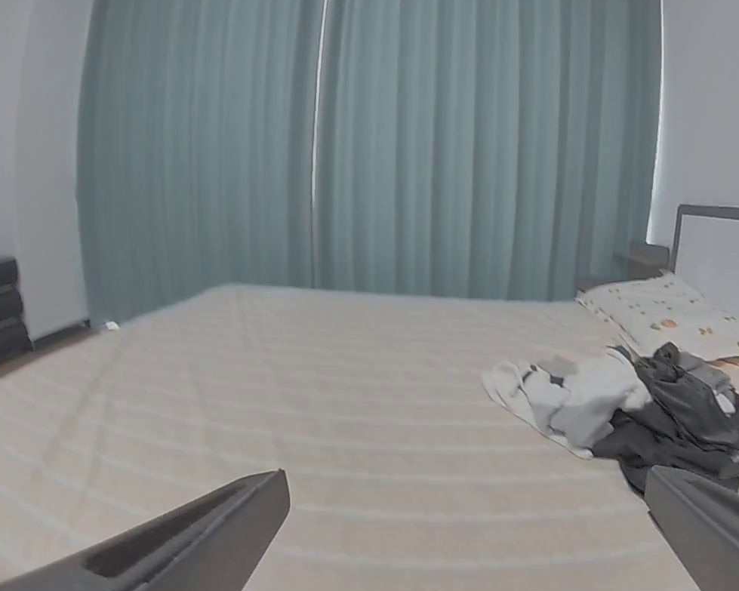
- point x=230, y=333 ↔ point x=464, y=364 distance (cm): 72
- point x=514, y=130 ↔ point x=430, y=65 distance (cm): 52
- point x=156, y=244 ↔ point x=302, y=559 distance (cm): 226
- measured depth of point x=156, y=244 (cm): 226
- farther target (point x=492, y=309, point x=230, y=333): point x=492, y=309
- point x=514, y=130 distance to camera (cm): 169
